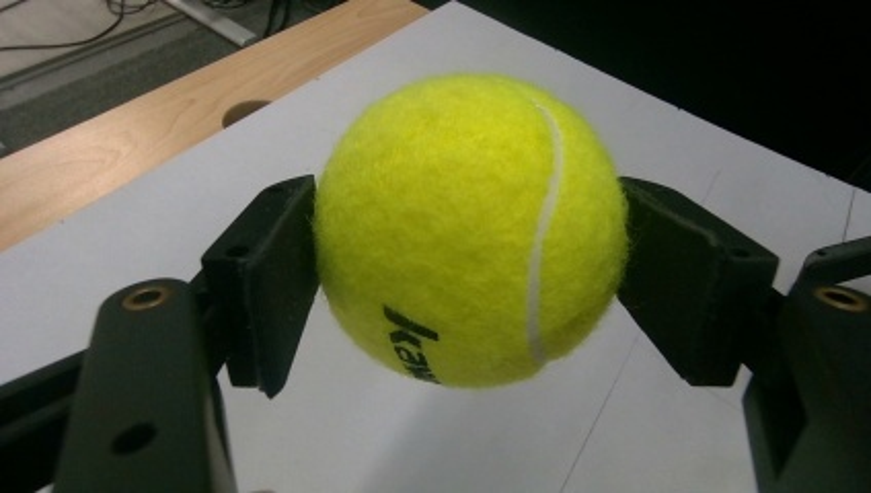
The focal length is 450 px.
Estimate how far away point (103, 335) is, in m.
0.06
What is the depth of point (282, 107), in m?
0.34
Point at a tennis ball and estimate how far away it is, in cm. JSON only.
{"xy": [469, 202], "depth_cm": 7.8}
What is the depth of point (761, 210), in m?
0.33
